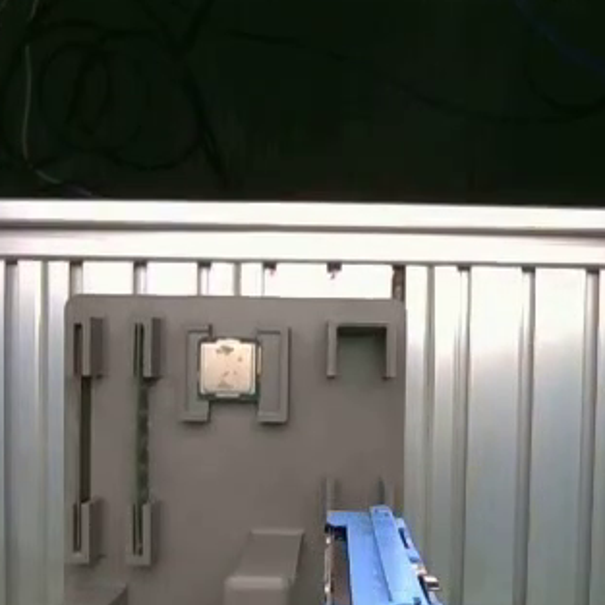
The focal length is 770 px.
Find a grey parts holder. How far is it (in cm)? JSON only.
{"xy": [232, 418], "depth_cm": 46.7}
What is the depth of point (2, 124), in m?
1.31
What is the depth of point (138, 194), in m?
1.31
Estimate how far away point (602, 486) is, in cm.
47.9
